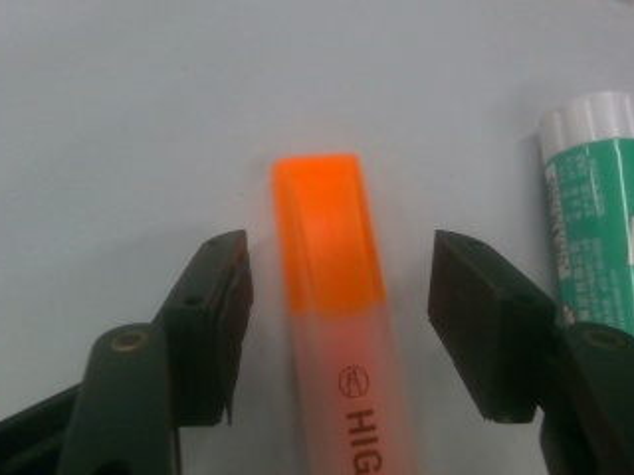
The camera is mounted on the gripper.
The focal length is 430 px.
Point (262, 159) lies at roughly 12.2 centimeters from the camera.
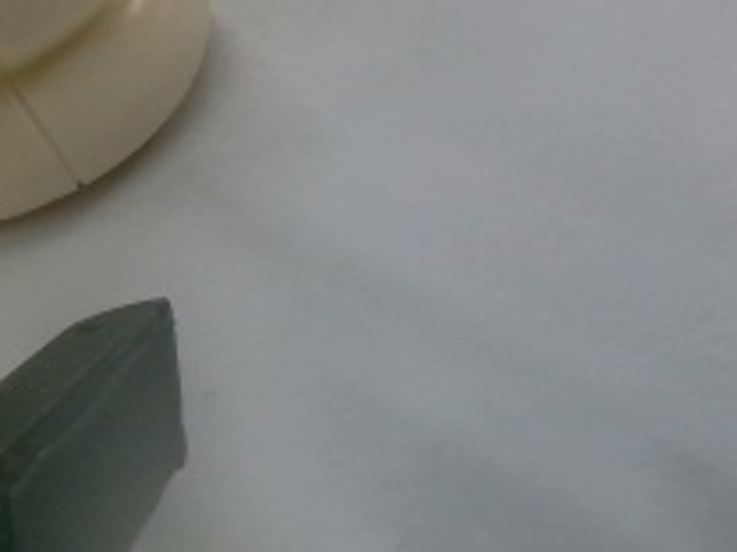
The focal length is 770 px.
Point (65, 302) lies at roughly 15.7 centimeters from the camera.
